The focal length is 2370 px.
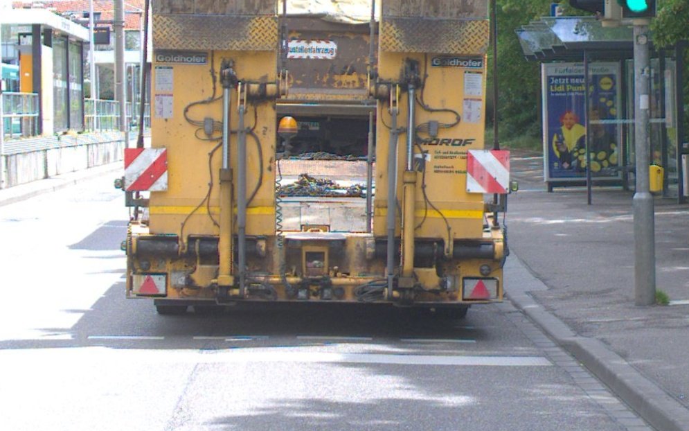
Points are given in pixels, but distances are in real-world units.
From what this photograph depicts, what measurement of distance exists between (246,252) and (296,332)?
1.05 m

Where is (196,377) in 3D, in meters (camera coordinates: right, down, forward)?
(-0.85, 0.92, 13.61)

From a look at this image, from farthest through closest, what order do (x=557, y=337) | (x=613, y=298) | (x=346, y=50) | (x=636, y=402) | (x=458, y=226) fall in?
(x=346, y=50)
(x=613, y=298)
(x=458, y=226)
(x=557, y=337)
(x=636, y=402)

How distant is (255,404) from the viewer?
1241cm

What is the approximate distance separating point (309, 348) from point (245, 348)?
1.35 ft

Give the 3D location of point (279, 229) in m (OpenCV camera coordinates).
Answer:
(-0.42, 0.09, 15.40)

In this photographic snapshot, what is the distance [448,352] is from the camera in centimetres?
1523

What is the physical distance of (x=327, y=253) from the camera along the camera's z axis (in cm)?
1556

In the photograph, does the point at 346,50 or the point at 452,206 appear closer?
the point at 452,206

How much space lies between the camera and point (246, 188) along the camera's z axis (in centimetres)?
1529

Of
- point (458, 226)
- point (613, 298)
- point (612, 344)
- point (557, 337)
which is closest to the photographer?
point (612, 344)

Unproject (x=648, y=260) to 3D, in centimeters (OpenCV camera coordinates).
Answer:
(285, 43, 2230)

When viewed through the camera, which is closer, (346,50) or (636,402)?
(636,402)

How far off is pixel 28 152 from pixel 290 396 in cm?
3134

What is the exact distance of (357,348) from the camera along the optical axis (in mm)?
15315

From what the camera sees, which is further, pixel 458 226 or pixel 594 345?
pixel 458 226

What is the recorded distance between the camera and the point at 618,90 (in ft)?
131

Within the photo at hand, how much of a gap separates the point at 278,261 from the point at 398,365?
1379mm

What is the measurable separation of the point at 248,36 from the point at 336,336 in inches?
86.9

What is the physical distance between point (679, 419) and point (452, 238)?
4201 mm

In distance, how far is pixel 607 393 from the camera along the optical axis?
13318mm

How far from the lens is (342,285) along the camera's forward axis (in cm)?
1546

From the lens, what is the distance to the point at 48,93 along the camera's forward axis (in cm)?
4793
